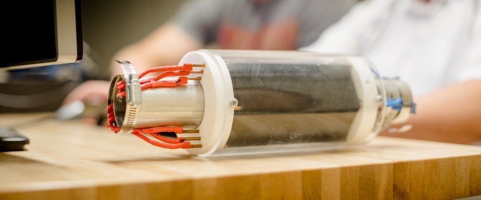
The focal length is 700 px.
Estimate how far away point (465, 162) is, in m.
0.90
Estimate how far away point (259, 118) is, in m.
0.89
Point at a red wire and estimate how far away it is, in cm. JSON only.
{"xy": [162, 144], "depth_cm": 87.0}
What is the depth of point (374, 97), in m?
0.96
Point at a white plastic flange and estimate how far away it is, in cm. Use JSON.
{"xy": [213, 101], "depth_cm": 85.5}
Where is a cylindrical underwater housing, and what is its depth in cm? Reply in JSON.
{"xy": [259, 102], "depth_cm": 89.2}
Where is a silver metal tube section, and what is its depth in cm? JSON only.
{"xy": [166, 106], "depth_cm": 85.1}
